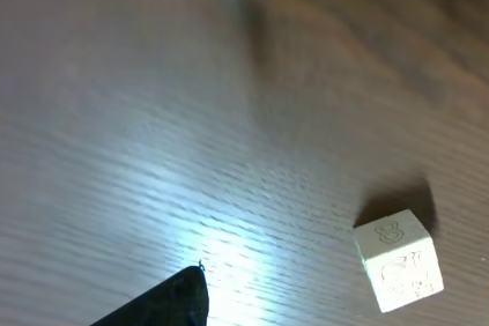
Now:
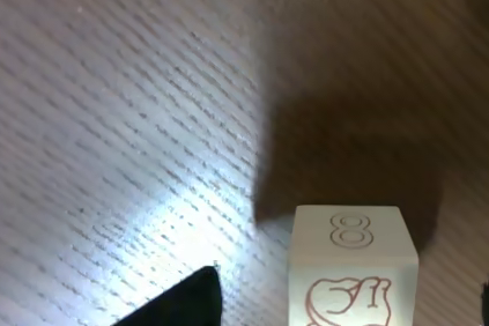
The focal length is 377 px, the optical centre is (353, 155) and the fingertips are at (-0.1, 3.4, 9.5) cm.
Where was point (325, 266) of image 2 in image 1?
[384, 255]
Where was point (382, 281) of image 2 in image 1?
[416, 253]
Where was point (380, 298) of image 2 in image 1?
[418, 262]
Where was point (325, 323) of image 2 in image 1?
[394, 285]
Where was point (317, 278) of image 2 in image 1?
[383, 263]
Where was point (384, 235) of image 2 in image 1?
[408, 229]
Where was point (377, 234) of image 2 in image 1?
[404, 229]
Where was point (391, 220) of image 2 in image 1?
[409, 218]
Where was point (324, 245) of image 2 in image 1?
[379, 245]
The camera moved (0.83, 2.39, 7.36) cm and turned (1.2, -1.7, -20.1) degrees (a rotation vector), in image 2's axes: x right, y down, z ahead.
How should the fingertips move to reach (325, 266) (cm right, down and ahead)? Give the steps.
Same point in image 1: (384, 255)
Lens distortion: small
Corrected for the turn = (384, 255) rotated by (-1.2, 1.7, 20.1) degrees = (357, 270)
Shift in x = 357 - 325 = 32 px
Pixels from centre = 357 - 353 = 4 px
Depth = (focal length * move right - pixels from centre * move ahead) / shift = (377 * 0.83 - 4 * 7.36) / 32 = (312.91 - 29.44) / 32 = 283.47 / 32 = 8.9 cm
Right of the camera = (x - centre x) * depth / focal length = (325 - 353) * 8.9 / 377 = -0.7 cm
Down from the camera = (y - centre y) * depth / focal length = (266 - 155) * 8.9 / 377 = 2.6 cm
From the fingertips = (right, down, depth) - fingertips = (-0.7, 2.6, 8.9) - (-0.1, 3.4, 9.5) = (-0.6, -0.8, -0.6) cm
Would the fingertips close on that exact spot? yes
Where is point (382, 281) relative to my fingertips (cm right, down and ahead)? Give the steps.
Same point in image 1: (416, 253)
Lens distortion: small
Corrected for the turn = (416, 253) rotated by (-1.2, 1.7, 20.1) degrees = (388, 280)
Shift in x = 388 - 382 = 6 px, too small to triangulate
Depth ~ 8.4 cm
Right of the camera = (x - centre x) * depth / focal length = (382 - 353) * 8.4 / 377 = 0.6 cm
Down from the camera = (y - centre y) * depth / focal length = (281 - 155) * 8.4 / 377 = 2.8 cm
From the fingertips = (right, down, depth) - fingertips = (0.6, 2.8, 8.4) - (-0.1, 3.4, 9.5) = (0.7, -0.6, -1.1) cm
Would the fingertips close on that exact spot? yes
